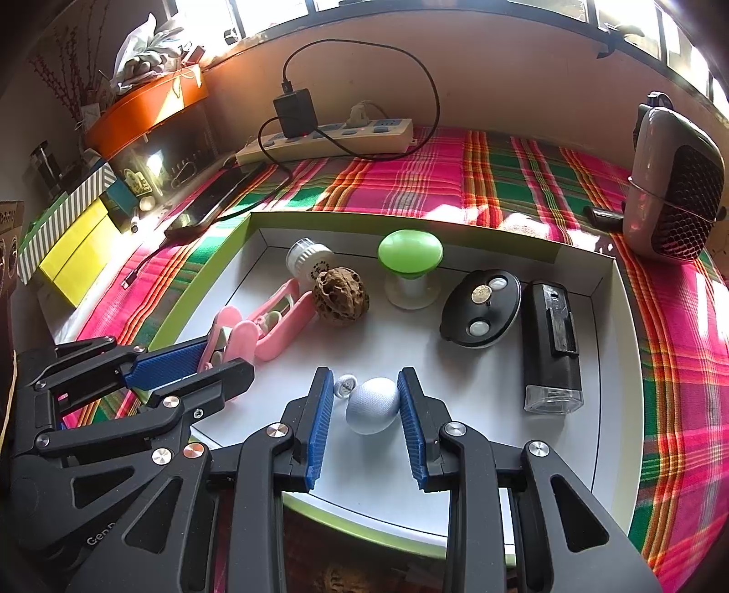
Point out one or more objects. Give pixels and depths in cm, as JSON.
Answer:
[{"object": "walnut", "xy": [340, 297], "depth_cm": 13.5}, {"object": "small white ball", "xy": [372, 404], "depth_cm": 10.2}]

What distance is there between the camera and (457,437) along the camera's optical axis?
0.074 m

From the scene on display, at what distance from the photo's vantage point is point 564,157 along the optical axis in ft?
0.852

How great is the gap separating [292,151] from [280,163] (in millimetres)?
23

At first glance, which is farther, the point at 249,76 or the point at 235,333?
the point at 249,76

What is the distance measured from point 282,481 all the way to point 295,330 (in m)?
0.095

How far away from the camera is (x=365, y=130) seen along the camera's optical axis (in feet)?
0.965

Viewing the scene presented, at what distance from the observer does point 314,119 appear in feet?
1.069

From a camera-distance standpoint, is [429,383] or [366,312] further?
[366,312]

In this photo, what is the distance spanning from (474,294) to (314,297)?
0.263ft

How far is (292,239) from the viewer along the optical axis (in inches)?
7.60

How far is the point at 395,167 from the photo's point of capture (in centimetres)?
26.7

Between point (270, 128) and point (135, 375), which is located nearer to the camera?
point (135, 375)

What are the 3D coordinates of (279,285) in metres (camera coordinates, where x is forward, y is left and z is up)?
(0.181, 0.055, 0.014)

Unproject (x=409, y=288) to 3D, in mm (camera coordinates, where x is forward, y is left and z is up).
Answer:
(148, -25, 10)

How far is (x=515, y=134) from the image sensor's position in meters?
0.308

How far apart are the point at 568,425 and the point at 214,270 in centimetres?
21.9

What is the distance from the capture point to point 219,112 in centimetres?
39.5
